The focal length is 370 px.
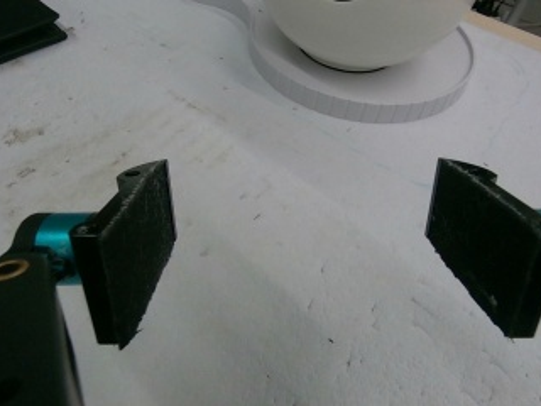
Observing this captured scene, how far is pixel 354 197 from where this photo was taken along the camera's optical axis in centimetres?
20.0

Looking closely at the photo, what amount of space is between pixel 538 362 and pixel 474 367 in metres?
0.029

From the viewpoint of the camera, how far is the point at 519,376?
0.149 metres

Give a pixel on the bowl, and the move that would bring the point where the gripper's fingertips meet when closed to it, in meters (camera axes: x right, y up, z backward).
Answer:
(371,27), offset (0.044, 0.100, -0.082)

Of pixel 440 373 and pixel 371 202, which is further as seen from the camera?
pixel 371 202

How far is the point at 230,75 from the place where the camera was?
258mm

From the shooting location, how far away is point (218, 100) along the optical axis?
9.51 inches

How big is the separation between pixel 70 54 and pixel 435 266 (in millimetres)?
276

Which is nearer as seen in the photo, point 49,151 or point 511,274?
point 511,274

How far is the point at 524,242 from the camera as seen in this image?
7.4cm

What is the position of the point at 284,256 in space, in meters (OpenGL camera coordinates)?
(0.007, -0.026, -0.176)

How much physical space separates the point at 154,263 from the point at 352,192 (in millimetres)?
131

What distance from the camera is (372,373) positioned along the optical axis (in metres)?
0.147

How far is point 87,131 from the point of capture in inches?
8.59

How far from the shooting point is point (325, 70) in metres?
0.245

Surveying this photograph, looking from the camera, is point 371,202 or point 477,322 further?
point 371,202

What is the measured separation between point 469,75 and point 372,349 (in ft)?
0.668

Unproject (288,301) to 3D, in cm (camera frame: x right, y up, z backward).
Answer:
(0.8, -4.4, -16.3)
